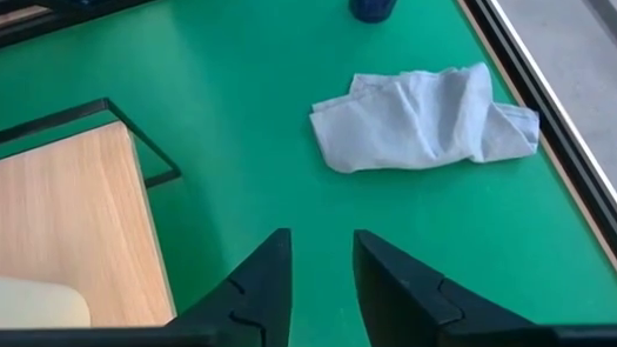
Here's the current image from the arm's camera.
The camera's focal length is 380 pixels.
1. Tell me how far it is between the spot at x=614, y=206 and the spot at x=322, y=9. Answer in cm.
Approx. 43.0 cm.
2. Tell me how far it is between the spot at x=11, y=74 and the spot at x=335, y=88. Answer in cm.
Approx. 44.4 cm.
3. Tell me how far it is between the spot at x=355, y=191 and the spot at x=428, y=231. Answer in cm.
Approx. 9.5 cm.
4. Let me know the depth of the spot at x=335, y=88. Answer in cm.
Approx. 49.9 cm.
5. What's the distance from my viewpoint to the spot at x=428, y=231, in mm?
Approx. 443 mm.
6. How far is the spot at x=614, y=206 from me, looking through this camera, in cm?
Approx. 43.8 cm.
